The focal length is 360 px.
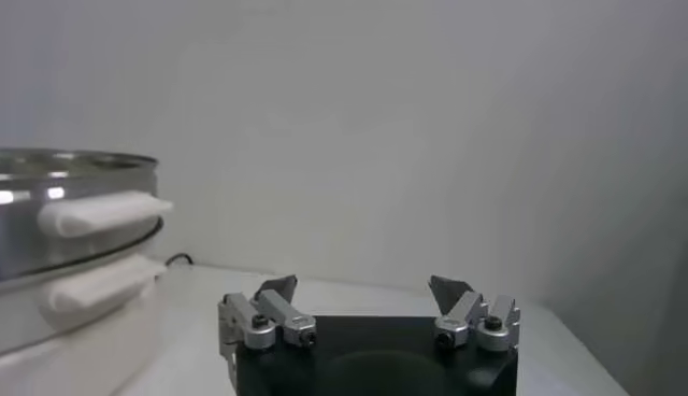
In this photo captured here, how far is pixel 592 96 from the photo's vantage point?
20.55 inches

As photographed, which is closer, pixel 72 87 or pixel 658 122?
pixel 658 122

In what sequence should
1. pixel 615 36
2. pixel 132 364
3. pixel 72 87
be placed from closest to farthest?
1. pixel 132 364
2. pixel 615 36
3. pixel 72 87

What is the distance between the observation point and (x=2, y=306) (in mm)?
235

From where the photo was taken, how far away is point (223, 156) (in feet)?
2.13

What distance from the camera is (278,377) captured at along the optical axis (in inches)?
5.06

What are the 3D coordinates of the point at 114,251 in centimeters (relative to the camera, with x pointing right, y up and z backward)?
(-20.0, -4.0, -30.3)

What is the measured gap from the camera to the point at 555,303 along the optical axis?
0.59 metres

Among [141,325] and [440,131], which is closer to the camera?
[141,325]

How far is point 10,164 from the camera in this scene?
0.44 metres

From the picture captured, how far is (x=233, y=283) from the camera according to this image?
2.090ft

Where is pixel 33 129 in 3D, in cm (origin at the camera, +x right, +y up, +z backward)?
(-62.3, 14.9, -69.7)

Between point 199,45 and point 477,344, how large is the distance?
2.172 feet

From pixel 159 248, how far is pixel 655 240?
34.22 inches

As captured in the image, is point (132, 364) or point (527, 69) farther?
point (527, 69)

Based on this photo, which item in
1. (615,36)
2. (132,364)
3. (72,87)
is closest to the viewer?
(132,364)

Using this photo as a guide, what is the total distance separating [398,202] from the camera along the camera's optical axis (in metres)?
0.61

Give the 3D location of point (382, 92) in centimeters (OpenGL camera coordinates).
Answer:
(5.7, 18.3, -57.6)

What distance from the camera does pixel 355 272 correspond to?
64.4 cm

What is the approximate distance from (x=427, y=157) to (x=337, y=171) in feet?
0.51

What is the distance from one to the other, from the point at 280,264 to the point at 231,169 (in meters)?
0.20

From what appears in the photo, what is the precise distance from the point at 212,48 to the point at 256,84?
0.336 ft

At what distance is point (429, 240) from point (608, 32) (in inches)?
15.85
